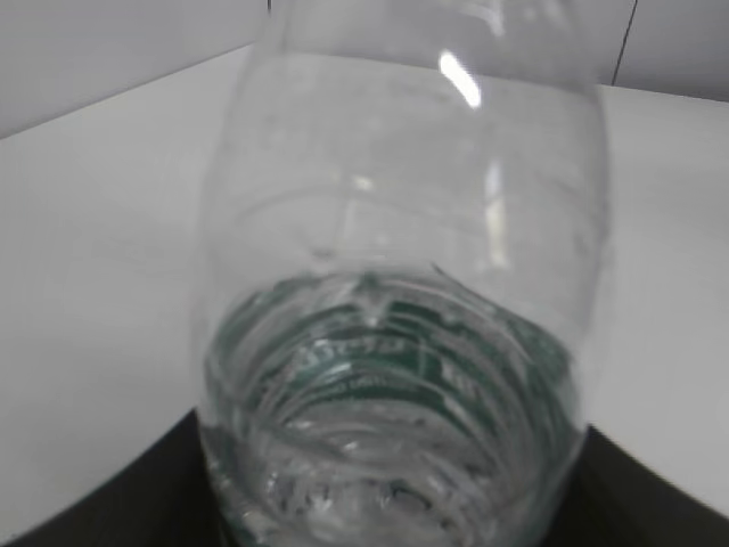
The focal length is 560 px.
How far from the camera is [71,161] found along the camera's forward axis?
1.196ft

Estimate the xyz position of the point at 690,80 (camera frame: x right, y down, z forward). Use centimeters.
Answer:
(32.3, -17.3, 55.9)

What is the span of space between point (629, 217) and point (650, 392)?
149mm

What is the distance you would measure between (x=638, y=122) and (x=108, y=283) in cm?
42.9

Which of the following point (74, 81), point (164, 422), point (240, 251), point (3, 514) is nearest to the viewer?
point (3, 514)

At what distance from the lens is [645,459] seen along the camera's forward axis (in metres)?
0.195

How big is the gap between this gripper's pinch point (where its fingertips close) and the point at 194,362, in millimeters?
121

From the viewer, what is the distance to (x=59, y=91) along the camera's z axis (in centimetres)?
42.4

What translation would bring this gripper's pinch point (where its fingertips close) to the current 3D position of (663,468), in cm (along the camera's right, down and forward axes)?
(9.9, 3.7, 7.2)

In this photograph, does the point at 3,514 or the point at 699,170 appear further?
the point at 699,170

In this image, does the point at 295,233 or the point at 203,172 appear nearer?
the point at 295,233

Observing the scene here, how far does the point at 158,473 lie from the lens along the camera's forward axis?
8.3 centimetres

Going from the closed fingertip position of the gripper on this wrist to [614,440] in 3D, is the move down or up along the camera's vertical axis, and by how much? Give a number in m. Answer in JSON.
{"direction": "down", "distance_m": 0.031}

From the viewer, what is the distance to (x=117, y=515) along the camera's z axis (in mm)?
72

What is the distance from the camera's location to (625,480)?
0.080 m

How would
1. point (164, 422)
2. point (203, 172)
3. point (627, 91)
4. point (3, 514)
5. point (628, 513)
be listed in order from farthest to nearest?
point (627, 91) → point (203, 172) → point (164, 422) → point (3, 514) → point (628, 513)

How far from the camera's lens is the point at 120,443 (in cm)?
18.8

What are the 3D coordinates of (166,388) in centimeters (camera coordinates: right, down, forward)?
(-7.3, 4.9, 20.9)

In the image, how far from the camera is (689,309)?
0.267 metres

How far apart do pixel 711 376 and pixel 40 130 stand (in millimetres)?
431

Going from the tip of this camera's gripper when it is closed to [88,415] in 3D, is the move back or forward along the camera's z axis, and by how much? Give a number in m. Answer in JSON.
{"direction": "forward", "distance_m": 0.077}

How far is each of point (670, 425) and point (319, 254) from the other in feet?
0.553

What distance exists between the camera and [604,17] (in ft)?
1.829

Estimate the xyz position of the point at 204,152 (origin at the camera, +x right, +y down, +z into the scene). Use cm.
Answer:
(-11.0, -7.1, 38.7)

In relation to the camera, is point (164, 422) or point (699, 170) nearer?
point (164, 422)

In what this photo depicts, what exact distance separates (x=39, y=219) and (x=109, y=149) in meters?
0.093

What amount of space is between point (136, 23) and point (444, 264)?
36.3 centimetres
